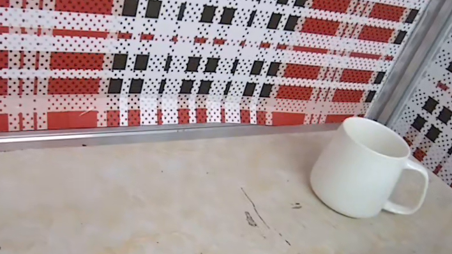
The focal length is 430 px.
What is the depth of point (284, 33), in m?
0.62
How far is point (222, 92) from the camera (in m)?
0.65
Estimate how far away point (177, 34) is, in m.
0.56
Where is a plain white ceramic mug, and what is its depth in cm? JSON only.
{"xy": [362, 163], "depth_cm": 48.6}
